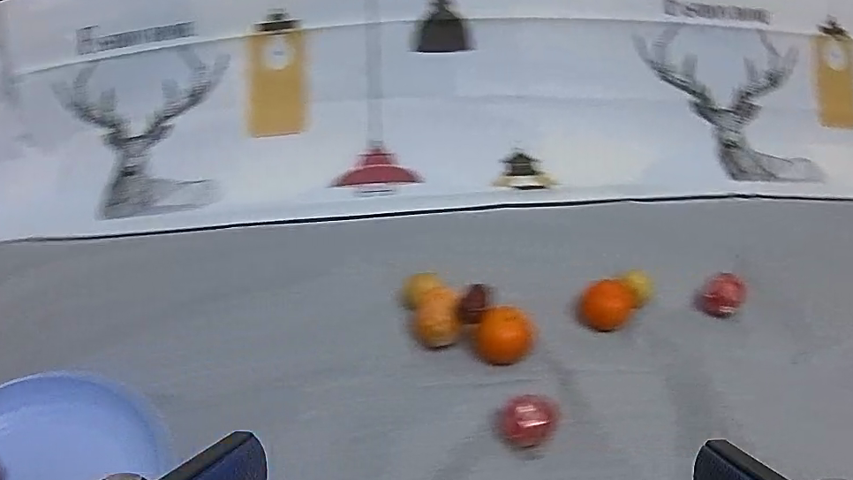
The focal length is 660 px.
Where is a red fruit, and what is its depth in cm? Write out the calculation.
Position in the image: (528, 418)
Endpoints: (506, 441), (548, 399)
Size in pixels = √((548 - 506)² + (441 - 399)²) = 59 px
Physical size ≈ 3.4 cm
Depth = focal length × physical size / size in pixels = 660 × 3.4 / 59 = 38.0 cm
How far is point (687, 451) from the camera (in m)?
0.36
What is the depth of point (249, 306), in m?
0.47
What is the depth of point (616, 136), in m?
0.65
